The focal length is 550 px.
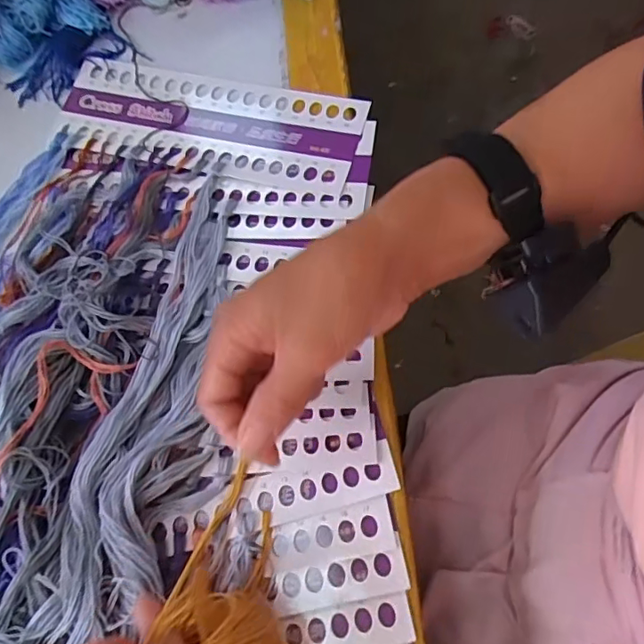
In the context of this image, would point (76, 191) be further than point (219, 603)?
Yes

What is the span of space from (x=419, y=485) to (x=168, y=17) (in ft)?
1.426

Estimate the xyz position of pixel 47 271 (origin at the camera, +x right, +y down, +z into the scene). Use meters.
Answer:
(-0.187, -0.034, 0.385)

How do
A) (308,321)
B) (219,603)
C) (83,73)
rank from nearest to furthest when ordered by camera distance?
(308,321)
(219,603)
(83,73)

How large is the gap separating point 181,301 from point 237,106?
0.167m

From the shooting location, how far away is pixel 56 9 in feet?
1.528

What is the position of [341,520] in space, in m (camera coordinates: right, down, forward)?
(0.011, 0.116, 0.321)

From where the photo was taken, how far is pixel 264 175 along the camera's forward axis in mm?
402

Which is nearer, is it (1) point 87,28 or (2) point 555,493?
(2) point 555,493

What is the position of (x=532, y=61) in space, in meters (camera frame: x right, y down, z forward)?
(0.469, -0.579, 1.221)

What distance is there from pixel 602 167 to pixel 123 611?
1.161 feet

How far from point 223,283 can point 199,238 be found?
3.9 centimetres

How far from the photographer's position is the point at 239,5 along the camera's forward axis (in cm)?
46.9

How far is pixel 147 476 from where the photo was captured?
33.1cm

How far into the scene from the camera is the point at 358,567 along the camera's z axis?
312mm

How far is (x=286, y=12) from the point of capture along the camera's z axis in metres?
0.454

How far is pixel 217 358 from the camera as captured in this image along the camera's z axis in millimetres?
269

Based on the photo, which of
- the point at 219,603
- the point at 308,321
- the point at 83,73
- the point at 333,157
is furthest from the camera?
the point at 83,73

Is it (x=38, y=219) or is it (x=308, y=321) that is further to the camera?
(x=38, y=219)

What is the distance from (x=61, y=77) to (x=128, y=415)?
0.302 m

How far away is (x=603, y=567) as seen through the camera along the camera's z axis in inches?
11.80

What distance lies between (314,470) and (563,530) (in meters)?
0.156

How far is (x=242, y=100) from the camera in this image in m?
0.432
